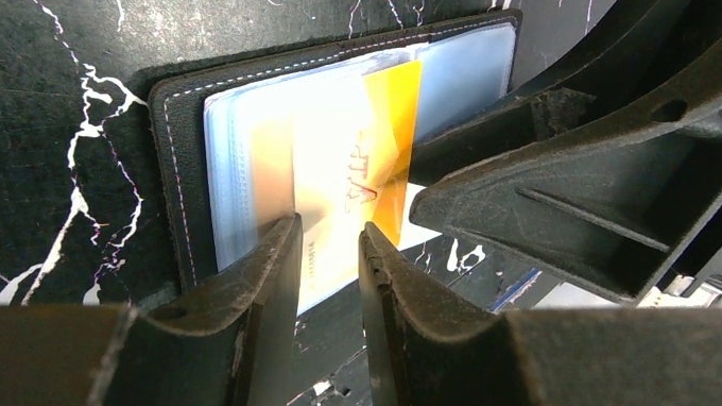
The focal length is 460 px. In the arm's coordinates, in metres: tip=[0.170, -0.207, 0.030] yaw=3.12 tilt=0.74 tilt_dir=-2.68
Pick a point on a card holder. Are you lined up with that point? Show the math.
Card holder: at (181, 92)
Where the gripper would land if it went straight down: (310, 213)
Offset right in the image ≈ -0.034 m
Offset up in the image ≈ 0.049 m
Image right, in the arm's axes = (cos(yaw), sin(yaw)) = (cos(3.12), sin(3.12)) = (-1.000, 0.022)
Image up, in the arm's axes = (-sin(yaw), cos(yaw)) = (-0.022, -1.000)
Move = offset right · image right + offset up · image up = -0.034 · (-1.000, 0.022) + 0.049 · (-0.022, -1.000) = (0.033, -0.050) m
Goal = tip + move = (0.170, -0.207) + (0.033, -0.050) = (0.203, -0.257) m
Distance to move = √(0.033² + (-0.050)²) = 0.060 m
Lined up (within 0.02 m)? 0.060 ≥ 0.02, so no
